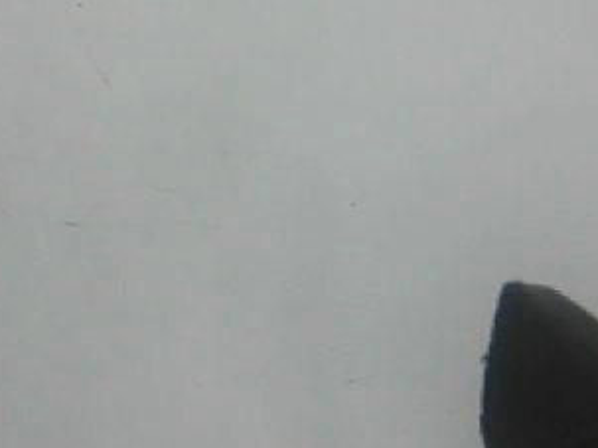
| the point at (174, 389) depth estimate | 38 cm |
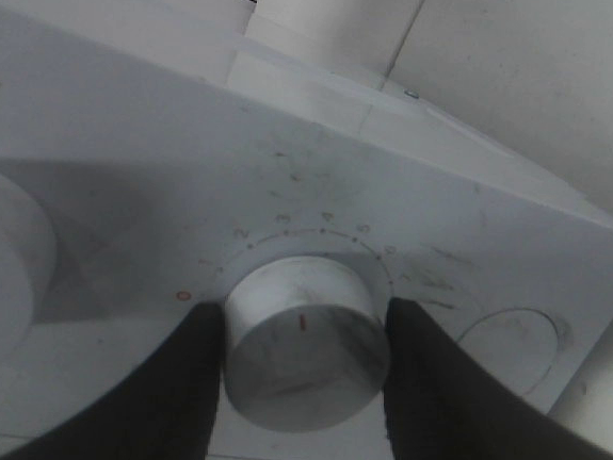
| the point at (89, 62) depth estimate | 9 cm |
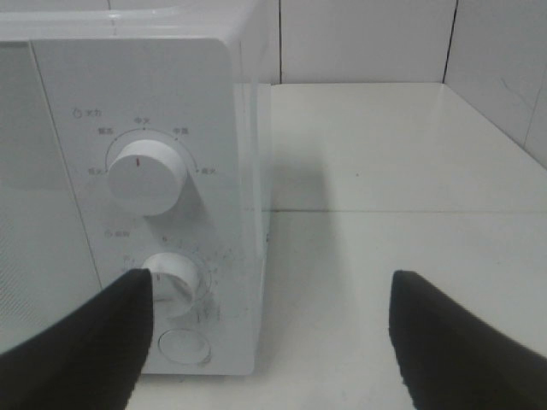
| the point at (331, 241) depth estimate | 48 cm |
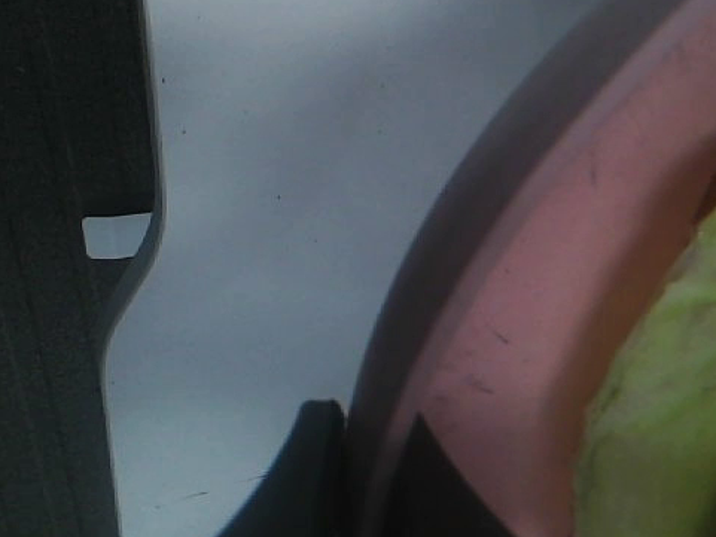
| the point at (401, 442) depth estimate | 10 cm |
